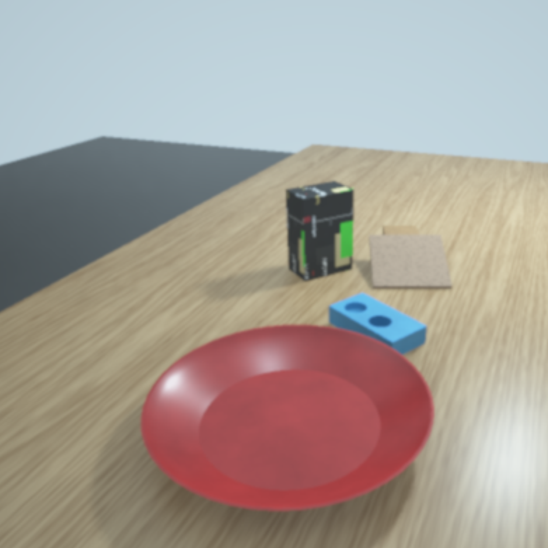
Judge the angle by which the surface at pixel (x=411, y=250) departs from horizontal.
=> 17 deg
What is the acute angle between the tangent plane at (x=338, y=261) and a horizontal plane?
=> 90 deg
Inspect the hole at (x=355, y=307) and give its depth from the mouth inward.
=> 9 mm
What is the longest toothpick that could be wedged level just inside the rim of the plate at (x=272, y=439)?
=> 236 mm
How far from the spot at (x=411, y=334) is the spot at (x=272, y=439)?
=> 194 mm
